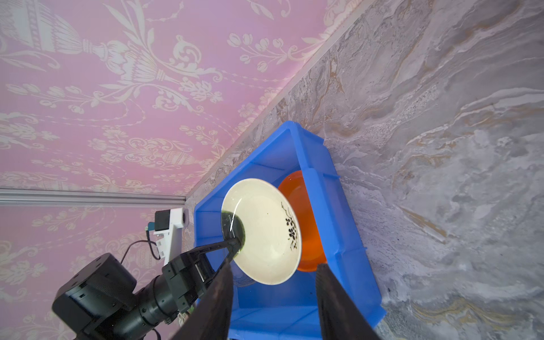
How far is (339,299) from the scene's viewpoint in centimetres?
6.8

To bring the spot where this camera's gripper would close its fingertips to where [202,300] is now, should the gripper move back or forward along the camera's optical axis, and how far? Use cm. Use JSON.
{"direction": "back", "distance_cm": 2.4}

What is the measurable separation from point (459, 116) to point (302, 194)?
220 millimetres

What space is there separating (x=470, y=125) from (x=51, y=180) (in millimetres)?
958

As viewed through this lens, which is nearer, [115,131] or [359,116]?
[359,116]

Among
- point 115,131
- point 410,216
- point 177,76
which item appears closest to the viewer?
point 410,216

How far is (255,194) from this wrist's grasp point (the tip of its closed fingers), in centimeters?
20.9

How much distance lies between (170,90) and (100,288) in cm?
33.5

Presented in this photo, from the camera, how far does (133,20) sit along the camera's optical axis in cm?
28.7

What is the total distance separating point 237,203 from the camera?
1.058 ft

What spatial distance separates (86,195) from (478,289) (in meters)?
0.986

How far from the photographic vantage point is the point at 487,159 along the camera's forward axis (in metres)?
0.187

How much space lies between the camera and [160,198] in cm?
82.7

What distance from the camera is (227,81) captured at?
411 millimetres

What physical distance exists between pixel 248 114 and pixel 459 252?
45.9 centimetres

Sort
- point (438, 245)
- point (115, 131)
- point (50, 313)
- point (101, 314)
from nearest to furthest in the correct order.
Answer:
point (438, 245) < point (101, 314) < point (115, 131) < point (50, 313)

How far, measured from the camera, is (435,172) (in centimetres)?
21.5

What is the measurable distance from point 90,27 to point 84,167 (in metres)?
0.439

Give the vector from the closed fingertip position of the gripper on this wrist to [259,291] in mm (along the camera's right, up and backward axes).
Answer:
(-27, -192, -301)

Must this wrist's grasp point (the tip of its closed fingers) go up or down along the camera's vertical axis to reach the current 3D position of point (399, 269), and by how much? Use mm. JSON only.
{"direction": "down", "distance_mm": 66}

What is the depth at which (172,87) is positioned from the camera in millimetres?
396

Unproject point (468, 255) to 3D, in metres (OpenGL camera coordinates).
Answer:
(0.192, -0.082, -0.188)

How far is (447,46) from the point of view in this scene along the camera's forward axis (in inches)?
8.77

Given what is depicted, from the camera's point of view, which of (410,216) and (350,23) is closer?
(410,216)

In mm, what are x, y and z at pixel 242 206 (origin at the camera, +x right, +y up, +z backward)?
(-53, -64, -322)

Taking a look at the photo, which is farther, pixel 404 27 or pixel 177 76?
pixel 177 76

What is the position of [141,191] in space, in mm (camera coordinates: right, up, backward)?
(-529, -97, -765)
